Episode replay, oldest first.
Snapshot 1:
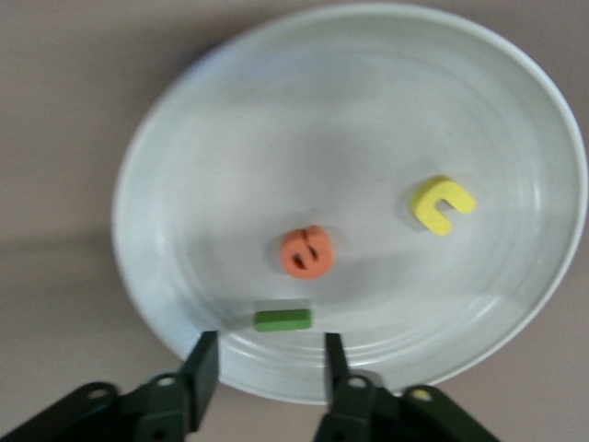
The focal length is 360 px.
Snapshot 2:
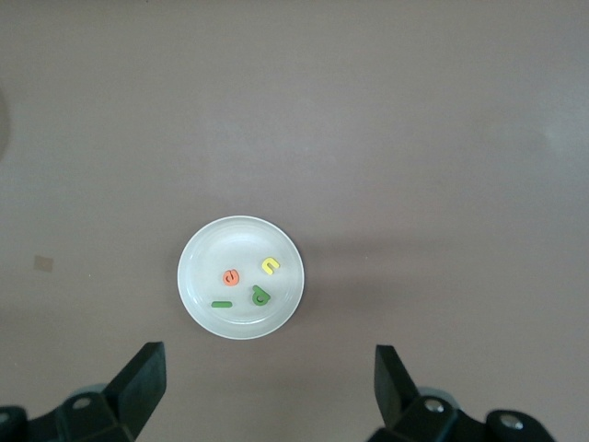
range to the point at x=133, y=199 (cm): 56.9
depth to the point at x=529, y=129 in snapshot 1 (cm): 13.9
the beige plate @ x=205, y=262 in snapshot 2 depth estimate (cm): 57.5
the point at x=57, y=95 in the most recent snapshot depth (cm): 55.2
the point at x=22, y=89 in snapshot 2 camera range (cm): 55.0
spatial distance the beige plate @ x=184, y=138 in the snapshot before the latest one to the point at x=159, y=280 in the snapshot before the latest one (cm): 6.9
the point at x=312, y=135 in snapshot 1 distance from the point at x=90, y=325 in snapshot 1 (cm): 17.0
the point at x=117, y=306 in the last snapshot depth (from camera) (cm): 58.5
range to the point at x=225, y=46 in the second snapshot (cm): 54.8
